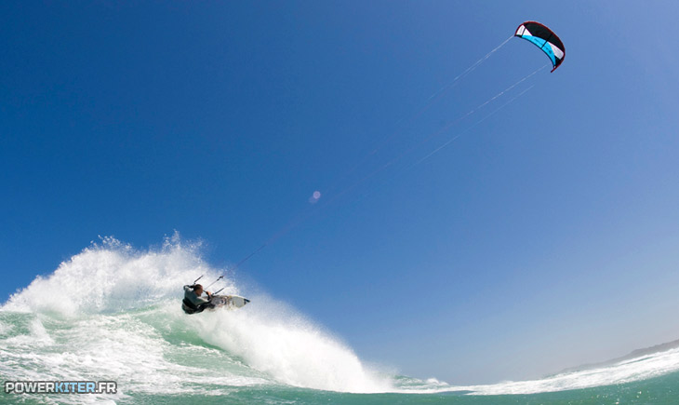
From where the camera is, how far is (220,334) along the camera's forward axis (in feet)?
49.8

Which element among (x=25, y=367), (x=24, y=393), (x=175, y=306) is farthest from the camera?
(x=175, y=306)

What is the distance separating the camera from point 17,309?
13477mm

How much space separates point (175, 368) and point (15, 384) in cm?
440

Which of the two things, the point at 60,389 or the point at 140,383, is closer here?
the point at 60,389

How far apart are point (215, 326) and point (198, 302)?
225 inches

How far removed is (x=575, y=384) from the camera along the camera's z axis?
10484 millimetres

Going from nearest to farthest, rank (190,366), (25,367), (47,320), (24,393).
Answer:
(24,393), (25,367), (190,366), (47,320)

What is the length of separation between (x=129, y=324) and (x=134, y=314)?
6.47 ft

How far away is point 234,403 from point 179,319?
10383mm

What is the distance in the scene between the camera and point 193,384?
8539 mm

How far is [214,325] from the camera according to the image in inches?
621

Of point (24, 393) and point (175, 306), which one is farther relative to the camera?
point (175, 306)

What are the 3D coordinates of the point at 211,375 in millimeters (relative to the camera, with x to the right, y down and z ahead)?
(-4002, 5414, 10062)

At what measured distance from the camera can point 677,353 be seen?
13.6 meters

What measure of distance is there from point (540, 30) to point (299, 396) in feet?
44.6

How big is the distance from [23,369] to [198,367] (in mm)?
4714

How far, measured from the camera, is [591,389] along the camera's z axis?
866 centimetres

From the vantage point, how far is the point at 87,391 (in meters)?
6.67

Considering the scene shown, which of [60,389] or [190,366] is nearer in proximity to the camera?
[60,389]

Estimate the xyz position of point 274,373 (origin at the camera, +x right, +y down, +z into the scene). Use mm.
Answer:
(-2725, 7214, 13555)

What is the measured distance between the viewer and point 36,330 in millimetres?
11008

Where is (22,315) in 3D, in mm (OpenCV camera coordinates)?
(-12365, 4394, 12555)
